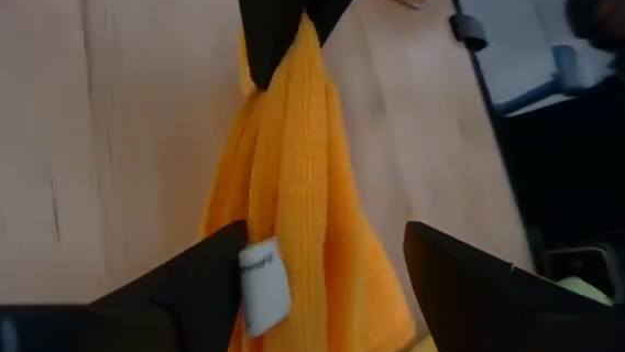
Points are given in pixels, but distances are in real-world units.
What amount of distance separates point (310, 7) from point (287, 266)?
85 mm

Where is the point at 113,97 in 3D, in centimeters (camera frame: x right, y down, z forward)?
(-8.5, -3.4, 14.8)

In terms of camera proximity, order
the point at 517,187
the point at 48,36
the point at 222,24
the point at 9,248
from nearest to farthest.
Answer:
the point at 9,248
the point at 48,36
the point at 222,24
the point at 517,187

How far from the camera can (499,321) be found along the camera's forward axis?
6.6cm

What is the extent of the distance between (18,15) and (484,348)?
190 millimetres

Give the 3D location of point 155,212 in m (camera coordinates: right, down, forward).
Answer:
(-0.065, 0.015, 0.146)

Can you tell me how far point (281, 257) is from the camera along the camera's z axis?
9.4 centimetres

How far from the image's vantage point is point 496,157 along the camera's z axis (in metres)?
0.334

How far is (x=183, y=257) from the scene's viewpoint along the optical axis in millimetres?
78

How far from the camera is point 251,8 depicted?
0.116 m

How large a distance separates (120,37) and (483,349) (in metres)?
0.177

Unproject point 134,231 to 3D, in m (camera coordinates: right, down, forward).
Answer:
(-0.071, 0.022, 0.139)

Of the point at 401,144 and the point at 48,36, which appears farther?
the point at 401,144

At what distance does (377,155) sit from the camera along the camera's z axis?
0.238 m

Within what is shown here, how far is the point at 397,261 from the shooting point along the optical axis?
222 mm

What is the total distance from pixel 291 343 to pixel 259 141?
0.198ft

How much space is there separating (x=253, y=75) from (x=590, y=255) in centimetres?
30.9

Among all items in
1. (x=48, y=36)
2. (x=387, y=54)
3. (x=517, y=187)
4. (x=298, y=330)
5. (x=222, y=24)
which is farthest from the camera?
(x=517, y=187)

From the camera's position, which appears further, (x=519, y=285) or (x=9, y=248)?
(x=9, y=248)

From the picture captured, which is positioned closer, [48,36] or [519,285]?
[519,285]

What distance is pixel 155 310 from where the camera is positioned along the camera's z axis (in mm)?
56

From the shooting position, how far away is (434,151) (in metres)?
0.278

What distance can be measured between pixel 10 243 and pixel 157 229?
0.157ft
